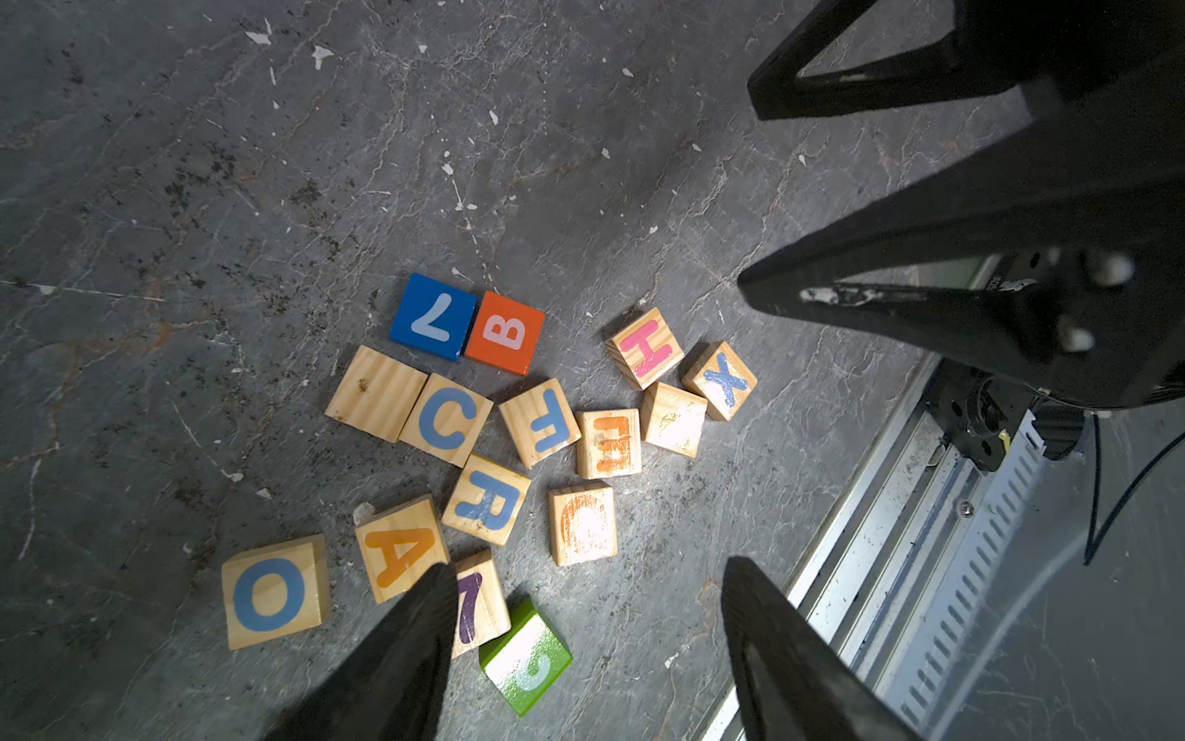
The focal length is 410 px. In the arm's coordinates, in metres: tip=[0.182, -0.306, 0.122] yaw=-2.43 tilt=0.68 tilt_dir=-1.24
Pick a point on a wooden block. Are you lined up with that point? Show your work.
Wooden block: at (401, 541)
Spot straight below the gripper: (525, 502)
Gap right in the image ≈ -0.052 m
Gap up in the image ≈ -0.009 m
Image right, in the arm's axes = (cos(yaw), sin(yaw)) = (cos(-2.43), sin(-2.43)) = (-0.757, -0.653)
Image up, in the arm's axes = (-sin(yaw), cos(yaw)) = (0.653, -0.757)
Move = gap right × image right + gap up × image up = -0.052 × (-0.757, -0.653) + (-0.009) × (0.653, -0.757) = (0.033, 0.041) m
New position = tip + move = (0.182, -0.306) + (0.033, 0.041) = (0.215, -0.265) m
Distance to move = √(0.033² + 0.041²) = 0.053 m
Lined up (within 0.02 m)? 0.053 ≥ 0.02, so no
